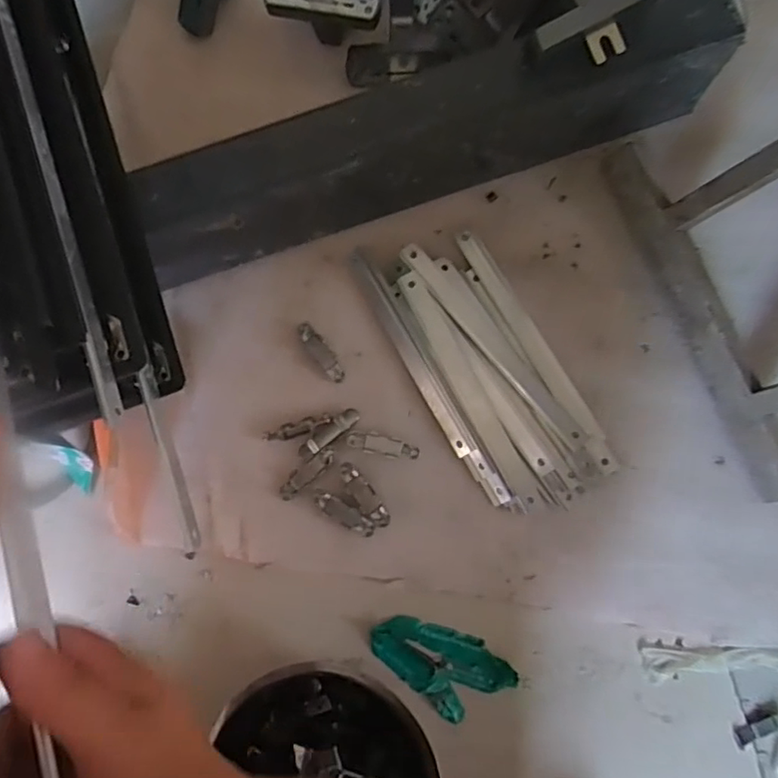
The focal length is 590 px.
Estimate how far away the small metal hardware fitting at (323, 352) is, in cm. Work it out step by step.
Edges: (298, 325), (341, 382)
Real size ~ 6.2 cm
Size in pixels = sqrt((341 - 298)**2 + (382 - 325)**2) = 71 px
Depth = focal length * real size / size in pixels = 590 * 6.2 / 71 = 51.5 cm
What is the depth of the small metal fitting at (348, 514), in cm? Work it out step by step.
Edges: (314, 496), (372, 534)
Real size ~ 5.8 cm
Size in pixels = sqrt((372 - 314)**2 + (534 - 496)**2) = 69 px
Depth = focal length * real size / size in pixels = 590 * 5.8 / 69 = 49.6 cm
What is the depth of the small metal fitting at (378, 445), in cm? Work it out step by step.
Edges: (346, 437), (419, 453)
Real size ~ 6.1 cm
Size in pixels = sqrt((419 - 346)**2 + (453 - 437)**2) = 75 px
Depth = focal length * real size / size in pixels = 590 * 6.1 / 75 = 48.0 cm
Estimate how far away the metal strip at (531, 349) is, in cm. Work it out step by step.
Edges: (457, 235), (610, 472)
Real size ~ 23.6 cm
Size in pixels = sqrt((610 - 457)**2 + (472 - 235)**2) = 282 px
Depth = focal length * real size / size in pixels = 590 * 23.6 / 282 = 49.4 cm
